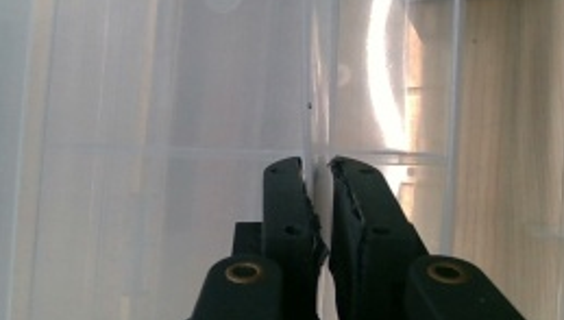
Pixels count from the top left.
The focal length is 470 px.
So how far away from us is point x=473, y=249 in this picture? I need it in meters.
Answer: 0.254 metres
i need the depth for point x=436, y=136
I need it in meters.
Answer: 0.265 metres
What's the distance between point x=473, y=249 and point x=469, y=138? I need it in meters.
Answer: 0.060 metres
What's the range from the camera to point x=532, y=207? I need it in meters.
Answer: 0.244 metres
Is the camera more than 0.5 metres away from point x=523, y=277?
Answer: no
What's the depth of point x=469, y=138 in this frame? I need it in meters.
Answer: 0.260 metres
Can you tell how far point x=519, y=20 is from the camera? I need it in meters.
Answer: 0.253 metres
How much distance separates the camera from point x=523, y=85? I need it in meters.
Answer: 0.250 metres
